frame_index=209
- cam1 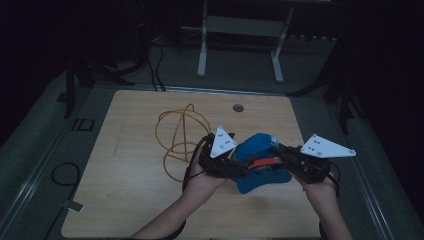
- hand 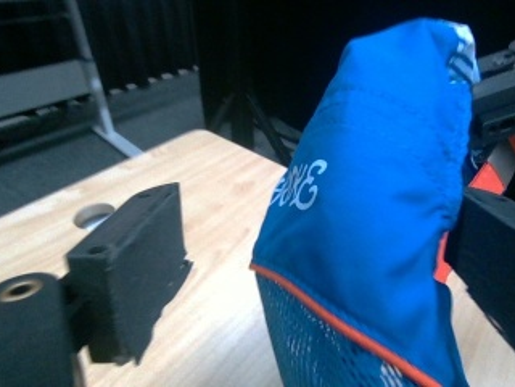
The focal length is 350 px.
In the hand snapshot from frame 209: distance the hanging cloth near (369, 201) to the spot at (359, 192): 2 millimeters
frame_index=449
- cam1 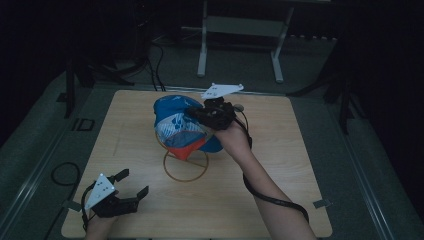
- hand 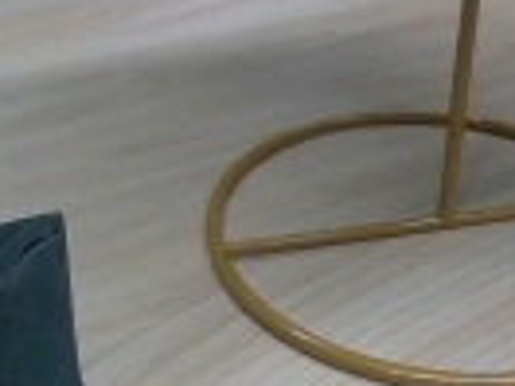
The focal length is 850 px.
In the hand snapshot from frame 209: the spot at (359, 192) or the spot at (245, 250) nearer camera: the spot at (359, 192)
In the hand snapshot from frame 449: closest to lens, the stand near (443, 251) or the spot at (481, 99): the stand near (443, 251)
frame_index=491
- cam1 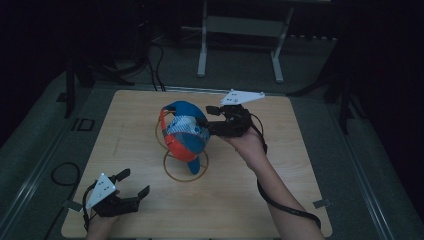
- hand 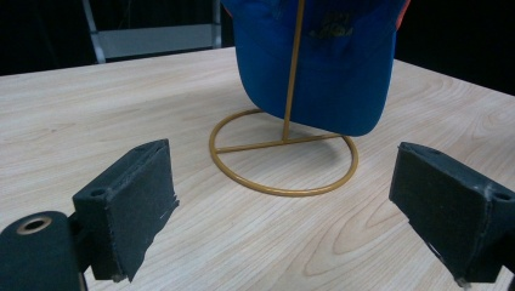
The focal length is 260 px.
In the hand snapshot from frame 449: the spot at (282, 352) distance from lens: 237 millimeters
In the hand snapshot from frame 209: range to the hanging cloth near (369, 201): 65 millimeters
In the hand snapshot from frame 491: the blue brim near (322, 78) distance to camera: 247 millimeters
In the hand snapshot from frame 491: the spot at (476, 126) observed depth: 358 millimeters
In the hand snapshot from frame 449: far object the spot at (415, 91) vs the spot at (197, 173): the spot at (415, 91)
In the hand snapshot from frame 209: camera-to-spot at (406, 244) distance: 63 millimeters
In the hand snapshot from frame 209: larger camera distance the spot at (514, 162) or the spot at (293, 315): the spot at (514, 162)
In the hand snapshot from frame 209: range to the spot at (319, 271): 64 millimeters
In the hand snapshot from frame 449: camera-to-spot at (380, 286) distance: 261 millimeters
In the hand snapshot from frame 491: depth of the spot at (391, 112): 378 millimeters
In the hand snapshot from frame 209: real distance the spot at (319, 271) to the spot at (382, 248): 12 millimeters
